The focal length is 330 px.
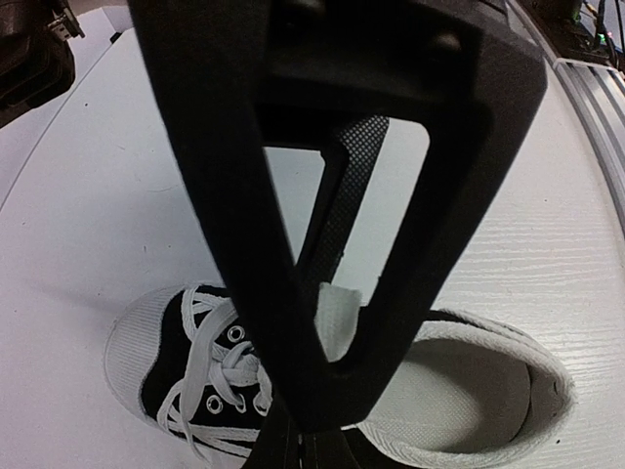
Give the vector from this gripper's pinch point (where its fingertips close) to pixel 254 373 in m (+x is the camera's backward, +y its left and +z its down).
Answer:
(-0.024, 0.019, 0.004)

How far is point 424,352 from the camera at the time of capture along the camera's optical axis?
5.38 inches

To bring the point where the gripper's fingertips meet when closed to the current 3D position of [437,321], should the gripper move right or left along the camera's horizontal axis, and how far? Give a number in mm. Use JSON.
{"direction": "right", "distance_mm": 48}

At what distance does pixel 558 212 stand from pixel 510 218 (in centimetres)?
4.2

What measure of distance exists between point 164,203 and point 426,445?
255mm

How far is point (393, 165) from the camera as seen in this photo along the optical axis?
237mm

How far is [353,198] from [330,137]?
1.9cm

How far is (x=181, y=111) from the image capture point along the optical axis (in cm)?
3.2

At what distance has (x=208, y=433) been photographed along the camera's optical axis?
4.89 inches

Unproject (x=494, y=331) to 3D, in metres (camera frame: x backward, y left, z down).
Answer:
(-0.101, -0.068, 0.037)

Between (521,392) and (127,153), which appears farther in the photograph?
(127,153)

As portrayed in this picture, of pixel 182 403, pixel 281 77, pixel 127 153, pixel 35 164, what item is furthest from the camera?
pixel 35 164

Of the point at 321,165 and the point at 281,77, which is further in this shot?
the point at 321,165

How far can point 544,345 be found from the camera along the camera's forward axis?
0.15m

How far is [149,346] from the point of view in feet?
0.54

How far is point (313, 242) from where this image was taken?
96 mm

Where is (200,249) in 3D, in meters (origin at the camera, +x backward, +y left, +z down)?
(-0.234, 0.075, 0.015)

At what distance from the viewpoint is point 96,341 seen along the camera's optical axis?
0.21 metres

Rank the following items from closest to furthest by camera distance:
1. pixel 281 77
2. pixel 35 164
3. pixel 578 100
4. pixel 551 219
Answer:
1. pixel 281 77
2. pixel 551 219
3. pixel 578 100
4. pixel 35 164

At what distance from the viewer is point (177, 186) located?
0.27 m

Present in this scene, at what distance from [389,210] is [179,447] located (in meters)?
0.21

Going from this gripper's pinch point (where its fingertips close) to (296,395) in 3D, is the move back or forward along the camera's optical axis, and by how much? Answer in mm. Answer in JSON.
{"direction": "back", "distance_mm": 39}

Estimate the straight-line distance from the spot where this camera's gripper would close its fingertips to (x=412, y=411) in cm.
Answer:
6.9

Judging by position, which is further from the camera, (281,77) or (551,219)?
(551,219)

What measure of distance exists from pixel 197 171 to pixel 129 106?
42.1 centimetres

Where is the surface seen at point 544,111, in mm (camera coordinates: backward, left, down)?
(-234, -218, -106)

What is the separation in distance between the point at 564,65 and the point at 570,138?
109mm
